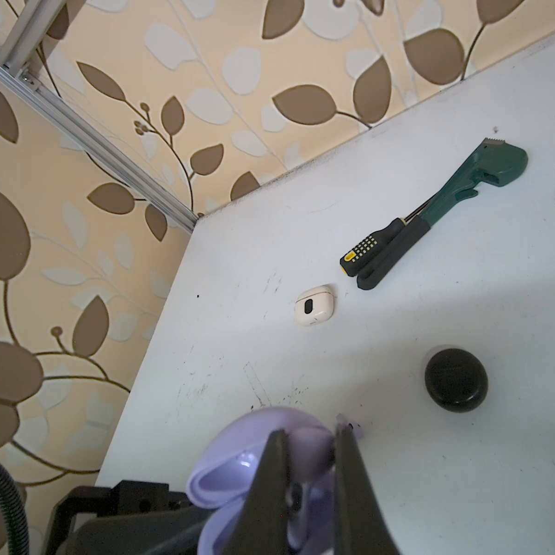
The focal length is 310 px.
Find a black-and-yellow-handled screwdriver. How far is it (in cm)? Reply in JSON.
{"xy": [370, 245], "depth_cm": 37.9}
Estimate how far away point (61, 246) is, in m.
0.588
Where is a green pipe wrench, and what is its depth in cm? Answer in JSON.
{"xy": [478, 177], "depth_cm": 35.9}
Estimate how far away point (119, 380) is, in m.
0.619
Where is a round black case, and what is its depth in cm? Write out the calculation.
Position in the image: (455, 379)
Edge pixels: (435, 401), (477, 359)
Apparent span = sqrt((477 - 435)^2 + (401 - 359)^2) = 59 px
Actual span: about 4.8 cm
Distance = focal length * actual span / apparent span = 310 * 4.8 / 59 = 25.2 cm
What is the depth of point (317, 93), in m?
0.551
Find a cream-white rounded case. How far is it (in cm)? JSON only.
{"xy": [314, 305], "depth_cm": 38.5}
